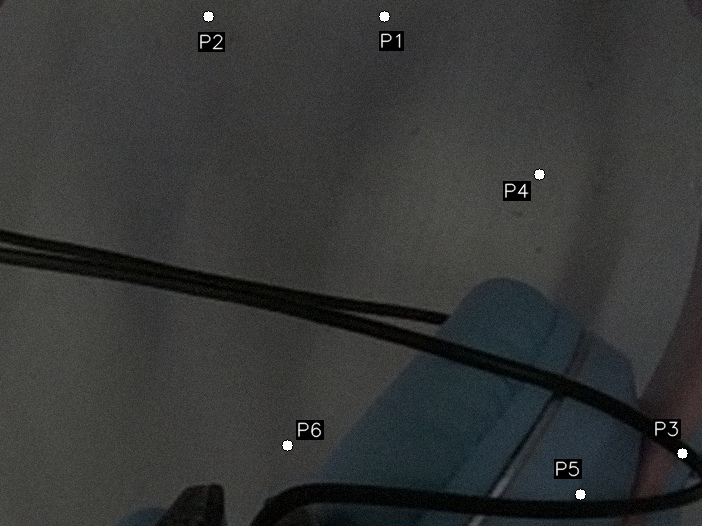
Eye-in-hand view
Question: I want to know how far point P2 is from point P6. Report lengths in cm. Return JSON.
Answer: {"estimate_cm": 11.7}

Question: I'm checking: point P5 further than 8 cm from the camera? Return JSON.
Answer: {"estimate": true}

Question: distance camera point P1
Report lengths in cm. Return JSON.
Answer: {"estimate_cm": 26.5}

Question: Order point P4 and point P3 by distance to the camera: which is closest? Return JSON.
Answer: {"estimate": "point P3"}

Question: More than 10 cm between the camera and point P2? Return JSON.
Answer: {"estimate": true}

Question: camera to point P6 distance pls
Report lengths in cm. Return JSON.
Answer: {"estimate_cm": 27.4}

